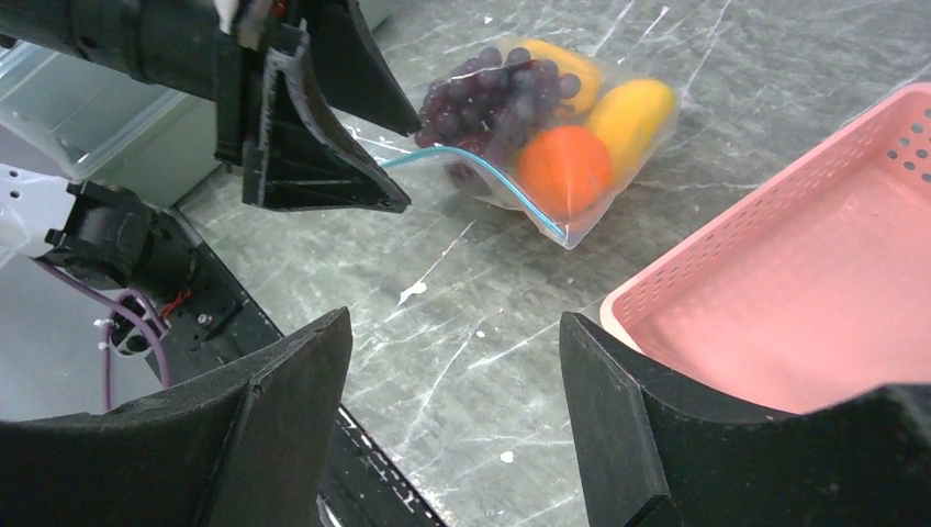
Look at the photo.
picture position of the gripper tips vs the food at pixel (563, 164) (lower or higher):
Lower
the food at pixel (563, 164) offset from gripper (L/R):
Right 7.5cm
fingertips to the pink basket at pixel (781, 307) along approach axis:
13.4cm
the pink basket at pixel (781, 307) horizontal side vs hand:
Right
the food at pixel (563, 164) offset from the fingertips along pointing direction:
21.6cm
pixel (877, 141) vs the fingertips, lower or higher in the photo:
Higher
